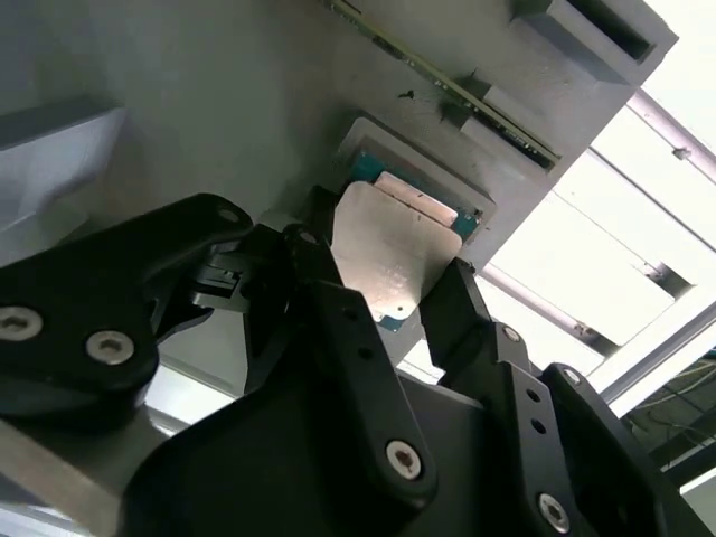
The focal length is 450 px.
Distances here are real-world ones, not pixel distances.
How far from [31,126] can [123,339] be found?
3.34 inches

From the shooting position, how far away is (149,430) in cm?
6.5

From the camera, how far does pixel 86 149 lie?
0.460ft

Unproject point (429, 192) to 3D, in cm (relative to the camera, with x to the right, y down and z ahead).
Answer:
(2.4, -2.4, 14.9)

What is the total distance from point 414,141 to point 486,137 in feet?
0.099

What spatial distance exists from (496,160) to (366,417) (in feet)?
0.381

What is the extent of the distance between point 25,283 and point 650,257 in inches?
8.25

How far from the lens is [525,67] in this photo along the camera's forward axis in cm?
14.2

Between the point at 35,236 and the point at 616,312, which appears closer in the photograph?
the point at 35,236

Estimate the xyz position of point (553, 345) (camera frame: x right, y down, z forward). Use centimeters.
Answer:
(9.1, 3.7, 20.4)

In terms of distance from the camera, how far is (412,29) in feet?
0.450

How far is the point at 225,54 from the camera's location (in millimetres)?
141

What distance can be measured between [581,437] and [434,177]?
87 millimetres

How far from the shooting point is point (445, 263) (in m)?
0.150

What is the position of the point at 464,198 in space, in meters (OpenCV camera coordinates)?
(0.037, -0.023, 0.150)

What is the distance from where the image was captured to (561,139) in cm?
15.2

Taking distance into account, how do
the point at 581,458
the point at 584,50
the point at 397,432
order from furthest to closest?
the point at 584,50 > the point at 581,458 > the point at 397,432

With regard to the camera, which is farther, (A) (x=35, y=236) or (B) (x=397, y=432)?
(A) (x=35, y=236)

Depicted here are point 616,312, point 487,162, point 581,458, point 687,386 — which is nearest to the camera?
point 581,458

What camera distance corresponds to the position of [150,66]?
0.467ft

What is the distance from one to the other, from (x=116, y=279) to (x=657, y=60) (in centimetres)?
14.4

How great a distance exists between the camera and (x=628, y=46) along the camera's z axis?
0.399 feet

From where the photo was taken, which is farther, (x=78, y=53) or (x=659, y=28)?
(x=78, y=53)
